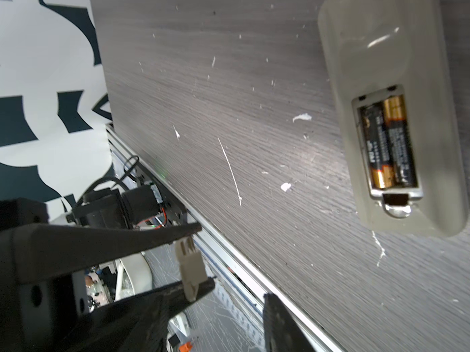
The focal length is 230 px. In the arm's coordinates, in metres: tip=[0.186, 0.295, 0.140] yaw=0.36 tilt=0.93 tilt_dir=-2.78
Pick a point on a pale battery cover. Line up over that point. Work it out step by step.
Pale battery cover: pixel (190, 271)
Spot straight below the gripper: (356, 199)
Gap right in the picture ≈ -0.011 m
Gap up in the picture ≈ 0.011 m (as if seen from straight overhead; perspective puts the point's pixel below the landing spot)
Picture right, in the arm's axes = (cos(yaw), sin(yaw)) = (cos(0.36), sin(0.36)) = (0.936, 0.352)
Picture up, in the arm's axes = (-sin(yaw), cos(yaw)) = (-0.352, 0.936)
Move = gap right * picture right + gap up * picture up = -0.011 * (0.936, 0.352) + 0.011 * (-0.352, 0.936) = (-0.014, 0.006) m
Goal = tip + move = (0.186, 0.295) + (-0.014, 0.006) = (0.172, 0.301) m
Length of the move = sqrt((-0.014)^2 + 0.006^2) = 0.015 m
Lined up before moving (within 0.02 m)? 0.015 < 0.02, so yes
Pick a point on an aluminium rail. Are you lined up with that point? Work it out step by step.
Aluminium rail: pixel (257, 285)
Spot straight below the gripper: (356, 199)
Gap right in the picture ≈ -0.075 m
Gap up in the picture ≈ -0.158 m
Picture right, in the arm's axes = (cos(yaw), sin(yaw)) = (cos(0.36), sin(0.36)) = (0.936, 0.352)
Picture up, in the arm's axes = (-sin(yaw), cos(yaw)) = (-0.352, 0.936)
Move = gap right * picture right + gap up * picture up = -0.075 * (0.936, 0.352) + (-0.158) * (-0.352, 0.936) = (-0.015, -0.174) m
Goal = tip + move = (0.186, 0.295) + (-0.015, -0.174) = (0.171, 0.121) m
Length of the move = sqrt((-0.015)^2 + (-0.174)^2) = 0.175 m
Lined up (within 0.02 m)? 0.175 >= 0.02, so no
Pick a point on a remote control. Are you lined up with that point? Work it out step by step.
Remote control: pixel (380, 40)
Spot straight below the gripper: (356, 199)
Gap right in the picture ≈ -0.003 m
Gap up in the picture ≈ 0.093 m
Picture right, in the arm's axes = (cos(yaw), sin(yaw)) = (cos(0.36), sin(0.36)) = (0.936, 0.352)
Picture up, in the arm's axes = (-sin(yaw), cos(yaw)) = (-0.352, 0.936)
Move = gap right * picture right + gap up * picture up = -0.003 * (0.936, 0.352) + 0.093 * (-0.352, 0.936) = (-0.036, 0.086) m
Goal = tip + move = (0.186, 0.295) + (-0.036, 0.086) = (0.150, 0.381) m
Length of the move = sqrt((-0.036)^2 + 0.086^2) = 0.093 m
Lined up (within 0.02 m)? 0.093 >= 0.02, so no
